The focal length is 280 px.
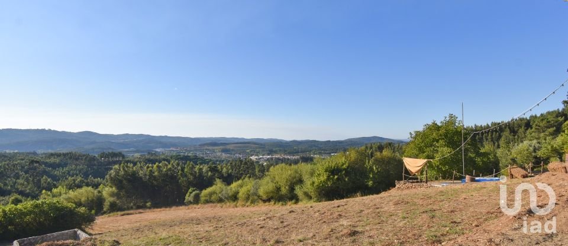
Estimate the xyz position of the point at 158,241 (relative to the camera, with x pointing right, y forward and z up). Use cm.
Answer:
(-594, 1317, -562)

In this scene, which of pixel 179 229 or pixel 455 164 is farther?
pixel 455 164

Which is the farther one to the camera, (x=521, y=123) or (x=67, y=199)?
(x=521, y=123)

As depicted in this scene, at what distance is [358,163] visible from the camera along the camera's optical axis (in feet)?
139

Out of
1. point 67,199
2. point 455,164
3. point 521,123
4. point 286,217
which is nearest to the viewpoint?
point 286,217

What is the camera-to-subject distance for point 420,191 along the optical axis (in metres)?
18.8

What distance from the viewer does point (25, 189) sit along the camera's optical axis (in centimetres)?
7306

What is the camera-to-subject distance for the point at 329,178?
3102cm

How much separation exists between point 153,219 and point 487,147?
51.7 m

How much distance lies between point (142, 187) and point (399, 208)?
194ft

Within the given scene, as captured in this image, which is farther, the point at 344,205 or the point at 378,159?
the point at 378,159

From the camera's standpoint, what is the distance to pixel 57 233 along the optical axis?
1590 cm

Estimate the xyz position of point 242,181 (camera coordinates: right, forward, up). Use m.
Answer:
(-7.49, 49.81, -10.52)

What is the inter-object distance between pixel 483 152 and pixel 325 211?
89.0ft

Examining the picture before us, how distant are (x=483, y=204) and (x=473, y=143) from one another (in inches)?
950

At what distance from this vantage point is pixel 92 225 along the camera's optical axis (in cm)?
2306

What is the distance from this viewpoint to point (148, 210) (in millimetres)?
47438

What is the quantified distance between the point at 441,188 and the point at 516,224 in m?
11.1

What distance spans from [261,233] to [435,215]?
716cm

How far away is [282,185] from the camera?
38719 mm

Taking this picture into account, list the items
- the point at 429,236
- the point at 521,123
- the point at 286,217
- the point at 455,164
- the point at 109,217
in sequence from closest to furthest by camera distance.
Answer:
the point at 429,236
the point at 286,217
the point at 455,164
the point at 109,217
the point at 521,123

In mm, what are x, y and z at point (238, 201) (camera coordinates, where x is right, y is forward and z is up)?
(-7131, 43688, -12398)

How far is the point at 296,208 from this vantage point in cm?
1995
